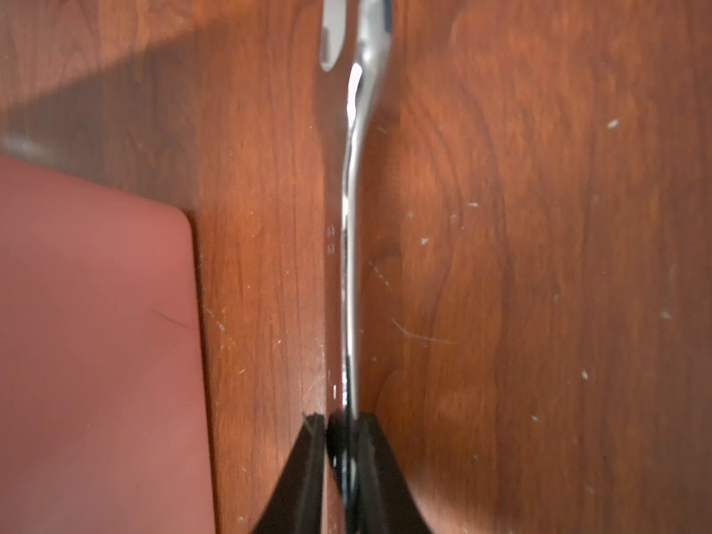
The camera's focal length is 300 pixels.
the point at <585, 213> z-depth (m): 0.082
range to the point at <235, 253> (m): 0.118
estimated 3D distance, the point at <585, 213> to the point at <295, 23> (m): 0.110
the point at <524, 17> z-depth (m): 0.085
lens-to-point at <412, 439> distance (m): 0.098
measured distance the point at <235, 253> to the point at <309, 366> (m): 0.050
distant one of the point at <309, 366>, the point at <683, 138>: point at <309, 366>
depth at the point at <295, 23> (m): 0.106
